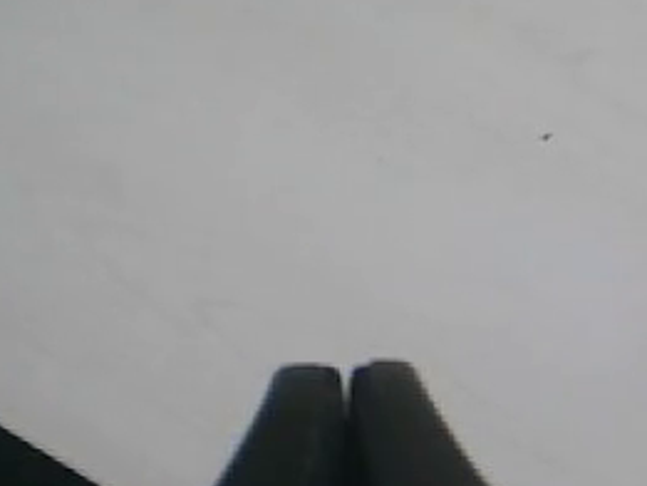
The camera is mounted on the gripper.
**Question:** Range to pixel (149, 323), in centimetres?
**Answer:** 41.9

**Question:** Please report the distance between the lens and pixel (415, 254). In centimetres, please.
**Answer:** 39.8

**Question:** distance camera pixel (301, 219)
In centimetres, please.
**Answer:** 40.9

